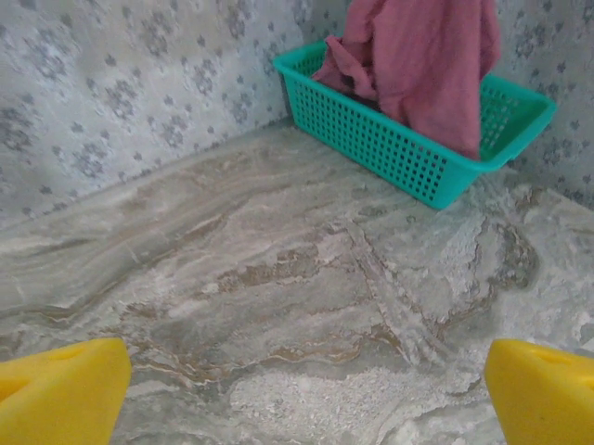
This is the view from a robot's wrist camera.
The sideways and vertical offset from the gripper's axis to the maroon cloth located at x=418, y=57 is 12.9cm to the right and 6.4cm up.
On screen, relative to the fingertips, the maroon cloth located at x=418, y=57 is higher.
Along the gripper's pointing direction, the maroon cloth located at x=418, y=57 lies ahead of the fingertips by 39.4cm.
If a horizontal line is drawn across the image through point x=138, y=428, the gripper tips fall above it.
